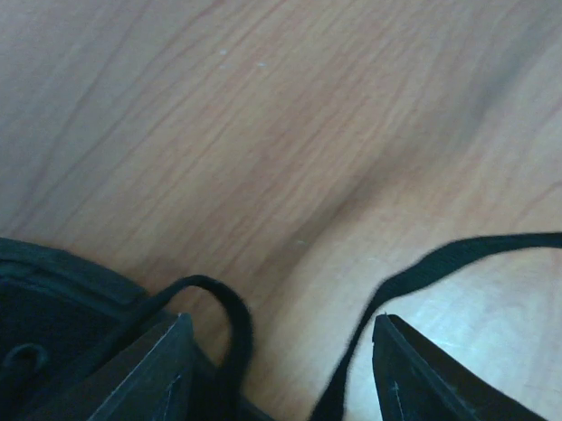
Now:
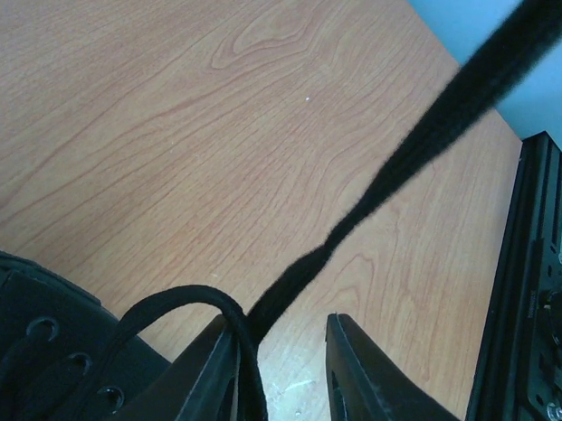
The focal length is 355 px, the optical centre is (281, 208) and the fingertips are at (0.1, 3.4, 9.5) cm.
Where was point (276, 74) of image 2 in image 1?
out of view
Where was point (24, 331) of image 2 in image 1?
[2, 362]
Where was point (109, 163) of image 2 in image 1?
[144, 103]
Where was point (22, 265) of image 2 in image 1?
[17, 268]
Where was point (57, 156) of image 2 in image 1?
[83, 108]
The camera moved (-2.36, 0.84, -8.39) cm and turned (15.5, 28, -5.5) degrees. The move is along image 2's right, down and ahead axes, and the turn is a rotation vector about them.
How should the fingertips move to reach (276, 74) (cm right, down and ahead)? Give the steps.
In image 1: out of view, so can't triangulate
Depth by eye ~ 28.3 cm
Right of the camera = (x - centre x) * depth / focal length = (276 - 281) * 28.3 / 355 = -0.4 cm
Down from the camera = (y - centre y) * depth / focal length = (74 - 208) * 28.3 / 355 = -10.7 cm
Offset = (right, down, depth) - fingertips = (-0.4, -10.7, 28.3) - (0.1, 3.4, 9.5) = (-0.5, -14.1, 18.8) cm
Is that point where the fingertips would close? no
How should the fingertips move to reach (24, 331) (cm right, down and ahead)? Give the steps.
In image 1: (2, 362)
Lens distortion: small
Without the rotation = (2, 362) rotated by (-15.5, -28, 5.5) degrees = (-840, 710)
Shift in x = -840 - 24 = -864 px
Pixels from centre = -840 - 281 = -1121 px
Depth = (focal length * move right - pixels from centre * move ahead) / shift = (355 * (-2.36) - (-1121) * (-8.39)) / (-864) = (-837.8 - 9405.19) / (-864) = -10242.99 / (-864) = 11.9 cm
Right of the camera ~ -8.8 cm
Down from the camera ~ 4.1 cm
Offset = (right, down, depth) - fingertips = (-8.8, 4.1, 11.9) - (0.1, 3.4, 9.5) = (-8.9, 0.7, 2.4) cm
Is that point where the fingertips would close? no
